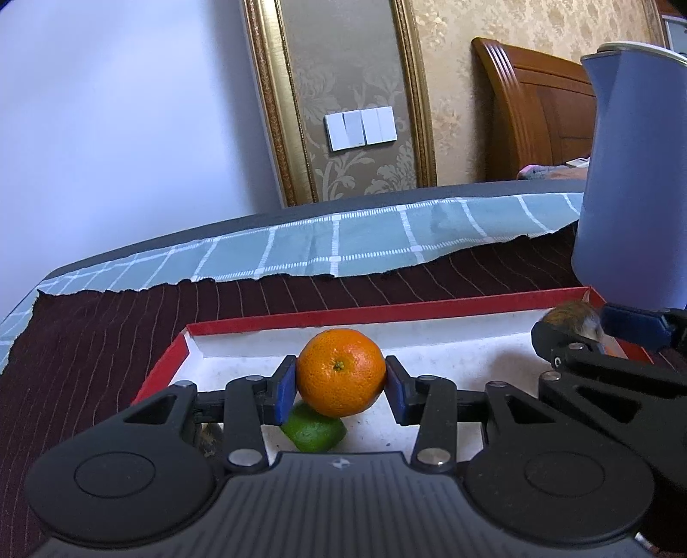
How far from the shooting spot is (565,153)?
817 millimetres

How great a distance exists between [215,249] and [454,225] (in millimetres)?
325

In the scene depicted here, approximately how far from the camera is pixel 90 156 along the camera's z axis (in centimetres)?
60.9

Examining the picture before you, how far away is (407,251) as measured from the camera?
13.76 inches

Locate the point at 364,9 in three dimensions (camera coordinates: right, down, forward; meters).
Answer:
(0.058, -0.669, 0.565)

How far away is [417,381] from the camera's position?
0.359ft

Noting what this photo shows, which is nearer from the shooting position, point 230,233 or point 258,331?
point 258,331

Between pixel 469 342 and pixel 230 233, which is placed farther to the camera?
pixel 230 233

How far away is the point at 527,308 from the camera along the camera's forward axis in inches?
7.98

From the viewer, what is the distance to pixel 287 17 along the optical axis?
53.4 cm

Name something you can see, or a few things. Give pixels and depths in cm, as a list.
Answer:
- red-rimmed white tray [387,313]: 21.5 cm
- green lime [314,432]: 14.9 cm
- teal checked cloth [344,245]: 38.5 cm
- brown fruit [571,318]: 14.3 cm
- dark maroon striped cloth [107,344]: 27.9 cm

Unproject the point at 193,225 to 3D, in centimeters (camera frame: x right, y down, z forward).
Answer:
(-39.4, -15.8, 78.8)

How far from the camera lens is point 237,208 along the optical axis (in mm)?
804

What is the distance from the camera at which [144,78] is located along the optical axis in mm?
566

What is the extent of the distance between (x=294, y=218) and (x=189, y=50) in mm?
564

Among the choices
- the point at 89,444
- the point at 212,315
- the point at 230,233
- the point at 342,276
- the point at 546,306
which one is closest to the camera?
the point at 89,444

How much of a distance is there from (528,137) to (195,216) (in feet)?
3.171

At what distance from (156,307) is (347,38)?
70.3cm
